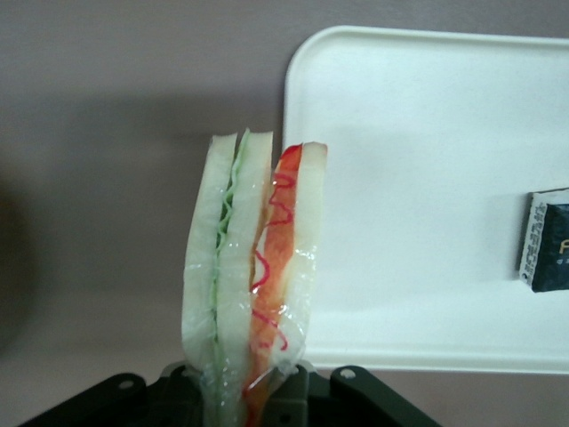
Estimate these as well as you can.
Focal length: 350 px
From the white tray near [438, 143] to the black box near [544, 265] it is 12 centimetres.
